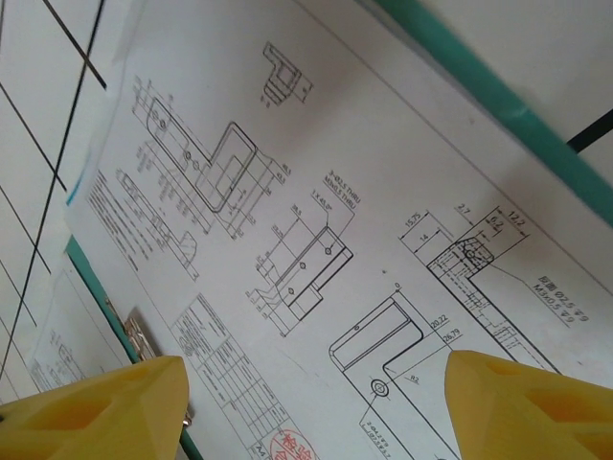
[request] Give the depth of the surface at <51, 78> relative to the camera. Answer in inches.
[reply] Somewhere near 9.7 inches.
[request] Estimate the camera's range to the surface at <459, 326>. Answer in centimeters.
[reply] About 12.6 centimeters.
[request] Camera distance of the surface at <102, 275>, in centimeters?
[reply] 27.0 centimeters from the camera.
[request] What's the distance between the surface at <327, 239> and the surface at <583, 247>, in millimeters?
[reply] About 82 millimeters.
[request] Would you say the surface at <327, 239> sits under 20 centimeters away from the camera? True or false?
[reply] true
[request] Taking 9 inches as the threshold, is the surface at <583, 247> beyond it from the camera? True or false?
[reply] false
